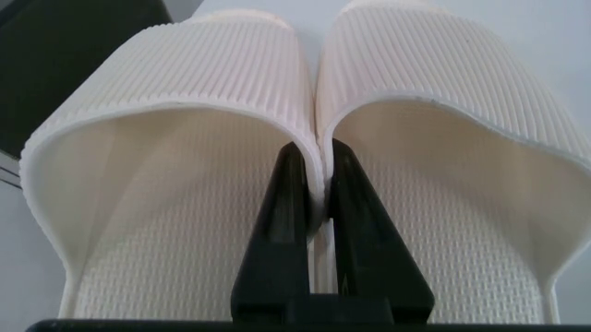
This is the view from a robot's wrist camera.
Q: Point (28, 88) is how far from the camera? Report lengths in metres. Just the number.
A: 0.410
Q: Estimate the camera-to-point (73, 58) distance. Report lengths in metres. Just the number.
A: 0.446
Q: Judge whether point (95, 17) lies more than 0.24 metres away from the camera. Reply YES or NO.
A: YES
